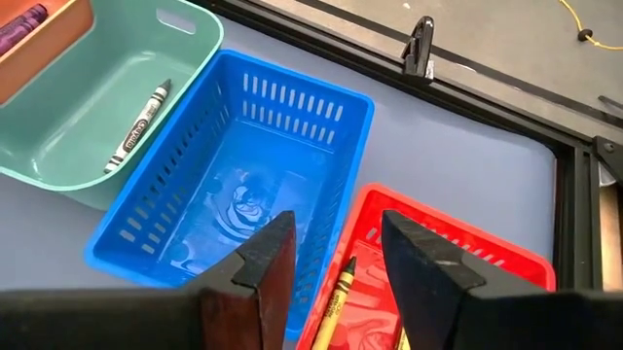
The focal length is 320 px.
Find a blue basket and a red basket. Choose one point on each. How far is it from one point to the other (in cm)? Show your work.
Blue basket: at (235, 185), depth ~ 22.9 cm
Red basket: at (366, 305), depth ~ 20.2 cm
Difference in the image plane ~ 11.8 cm
Depth difference = 22.9 - 20.2 = 2.7 cm
Distance = sqrt(difference in the image plane**2 + depth difference**2) = sqrt(11.8**2 + 2.7**2) = 12.1 cm
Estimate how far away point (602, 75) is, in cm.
170.7
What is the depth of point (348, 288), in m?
0.200
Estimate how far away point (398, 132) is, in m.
0.273
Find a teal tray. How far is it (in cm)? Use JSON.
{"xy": [89, 108], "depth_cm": 24.0}
